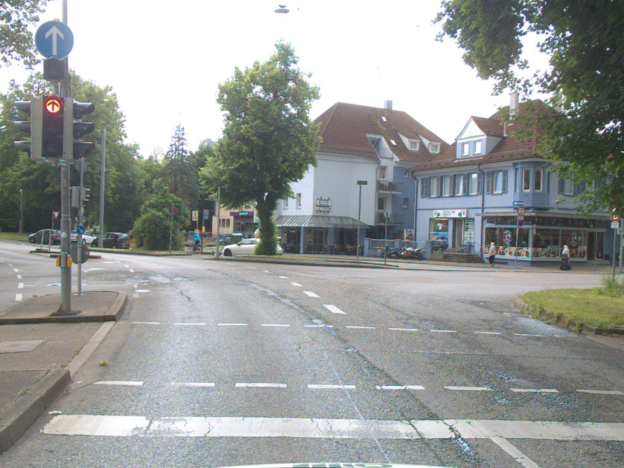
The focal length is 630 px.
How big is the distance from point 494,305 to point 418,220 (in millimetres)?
40167

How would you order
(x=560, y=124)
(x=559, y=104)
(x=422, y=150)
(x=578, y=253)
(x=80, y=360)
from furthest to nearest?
1. (x=422, y=150)
2. (x=578, y=253)
3. (x=559, y=104)
4. (x=560, y=124)
5. (x=80, y=360)

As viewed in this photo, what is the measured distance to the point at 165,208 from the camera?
44.0 meters

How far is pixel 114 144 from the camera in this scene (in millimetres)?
73183

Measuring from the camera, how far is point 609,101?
14818mm

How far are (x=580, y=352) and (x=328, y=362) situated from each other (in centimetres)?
380

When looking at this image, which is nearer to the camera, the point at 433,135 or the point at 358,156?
the point at 358,156

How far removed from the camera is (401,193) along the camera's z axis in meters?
59.6

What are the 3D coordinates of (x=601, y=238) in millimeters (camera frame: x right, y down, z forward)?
(21531, 303, 46916)

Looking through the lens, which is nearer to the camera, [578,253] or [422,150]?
[578,253]

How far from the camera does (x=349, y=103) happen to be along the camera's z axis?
64424 mm

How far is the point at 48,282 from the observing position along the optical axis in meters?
17.8

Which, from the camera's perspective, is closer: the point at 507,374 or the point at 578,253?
the point at 507,374

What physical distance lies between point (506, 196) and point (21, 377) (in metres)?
43.5

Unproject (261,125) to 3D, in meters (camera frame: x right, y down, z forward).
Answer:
(-2.62, -5.43, 33.05)

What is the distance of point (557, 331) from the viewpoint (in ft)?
35.9

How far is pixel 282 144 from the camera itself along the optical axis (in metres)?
39.3

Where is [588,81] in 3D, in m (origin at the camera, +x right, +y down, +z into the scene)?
(7.54, -3.96, 17.16)

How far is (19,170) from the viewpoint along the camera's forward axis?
69.7 m

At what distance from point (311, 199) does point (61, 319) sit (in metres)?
47.2

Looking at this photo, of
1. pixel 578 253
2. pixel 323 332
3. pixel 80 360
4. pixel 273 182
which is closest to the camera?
pixel 80 360

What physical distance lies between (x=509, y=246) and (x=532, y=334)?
119 ft

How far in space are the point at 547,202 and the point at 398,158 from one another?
734 inches
